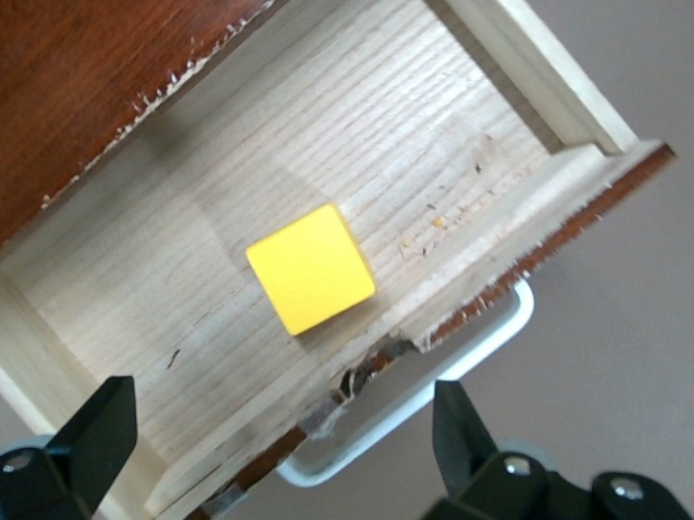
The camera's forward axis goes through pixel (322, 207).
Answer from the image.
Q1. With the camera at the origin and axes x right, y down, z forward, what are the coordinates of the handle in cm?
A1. (-1.2, 14.1, 26.7)

